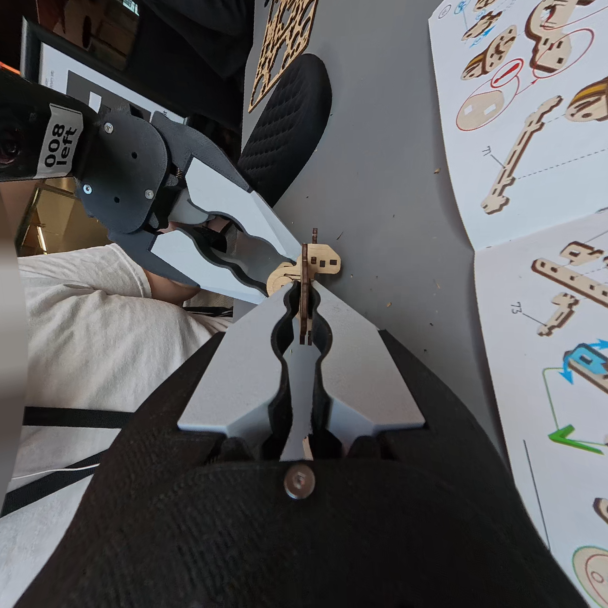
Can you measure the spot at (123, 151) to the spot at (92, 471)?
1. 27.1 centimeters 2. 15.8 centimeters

1. 27.1 centimeters

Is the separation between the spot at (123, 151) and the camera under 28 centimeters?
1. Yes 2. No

1. Yes

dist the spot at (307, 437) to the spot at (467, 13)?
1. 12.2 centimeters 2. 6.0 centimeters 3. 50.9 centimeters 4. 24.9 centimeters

4. 24.9 centimeters

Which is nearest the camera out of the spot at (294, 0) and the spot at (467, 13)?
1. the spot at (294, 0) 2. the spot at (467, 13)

2. the spot at (467, 13)

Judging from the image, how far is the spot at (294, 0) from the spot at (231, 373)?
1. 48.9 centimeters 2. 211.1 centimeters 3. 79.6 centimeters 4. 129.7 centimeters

1. 48.9 centimeters

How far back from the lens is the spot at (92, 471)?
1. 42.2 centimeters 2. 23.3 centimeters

2. 23.3 centimeters

